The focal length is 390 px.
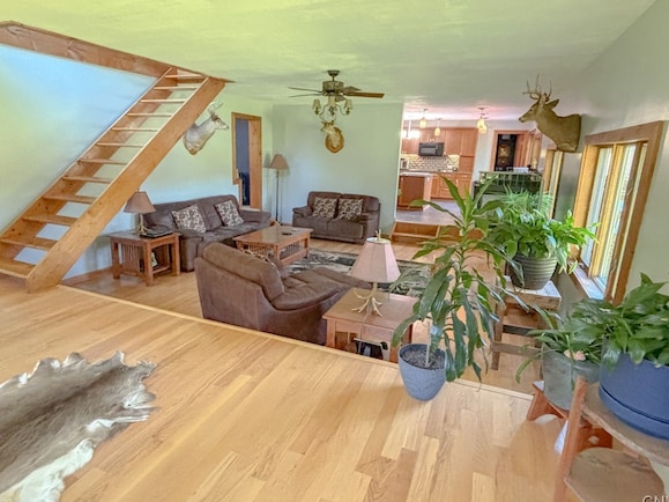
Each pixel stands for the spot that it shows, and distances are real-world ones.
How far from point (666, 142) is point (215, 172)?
580cm

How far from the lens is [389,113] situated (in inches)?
272

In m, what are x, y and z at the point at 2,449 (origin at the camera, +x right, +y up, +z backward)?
(-1.44, -0.86, -1.69)

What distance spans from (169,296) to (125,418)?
2.38 metres

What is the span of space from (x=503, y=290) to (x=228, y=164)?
5.61 metres

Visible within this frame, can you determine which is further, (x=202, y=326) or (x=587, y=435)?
(x=202, y=326)

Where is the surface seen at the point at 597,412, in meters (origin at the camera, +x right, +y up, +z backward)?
(0.79, -0.48, -1.22)

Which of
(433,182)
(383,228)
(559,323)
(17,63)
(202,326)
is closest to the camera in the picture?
(559,323)

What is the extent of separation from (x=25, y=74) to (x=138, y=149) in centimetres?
117

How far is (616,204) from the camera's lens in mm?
2772

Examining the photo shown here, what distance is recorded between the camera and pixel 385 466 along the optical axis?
1719 mm

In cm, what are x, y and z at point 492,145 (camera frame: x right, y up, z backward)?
(415, 278, -1036)

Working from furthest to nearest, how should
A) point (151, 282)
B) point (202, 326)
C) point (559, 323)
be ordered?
point (151, 282) → point (202, 326) → point (559, 323)

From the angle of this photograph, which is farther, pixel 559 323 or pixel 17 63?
pixel 17 63

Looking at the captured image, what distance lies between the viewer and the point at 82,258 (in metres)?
4.39

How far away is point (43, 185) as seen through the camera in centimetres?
397

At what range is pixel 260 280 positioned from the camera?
9.11ft

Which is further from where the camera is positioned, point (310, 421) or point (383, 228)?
point (383, 228)

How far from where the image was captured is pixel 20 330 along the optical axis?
274 cm

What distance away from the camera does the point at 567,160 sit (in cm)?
383

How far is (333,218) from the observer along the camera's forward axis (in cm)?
709

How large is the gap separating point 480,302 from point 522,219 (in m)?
0.76

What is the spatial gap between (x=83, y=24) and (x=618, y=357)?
3.50m
